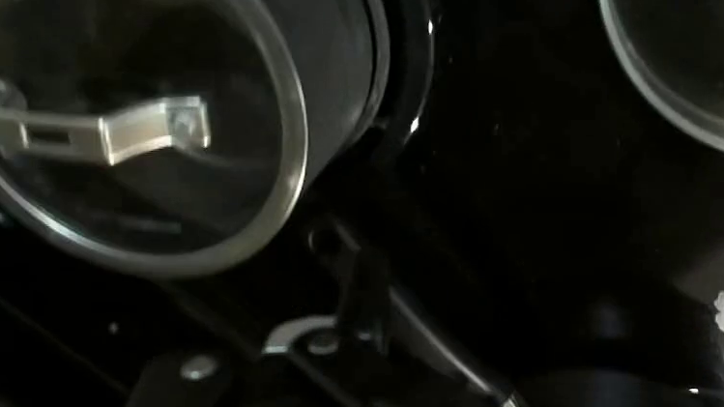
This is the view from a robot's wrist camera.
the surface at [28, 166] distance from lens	14.5 in.
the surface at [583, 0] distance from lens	14.0 in.
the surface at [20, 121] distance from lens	11.2 in.
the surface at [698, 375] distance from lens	17.5 in.
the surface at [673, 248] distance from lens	16.0 in.
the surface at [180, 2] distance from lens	14.9 in.
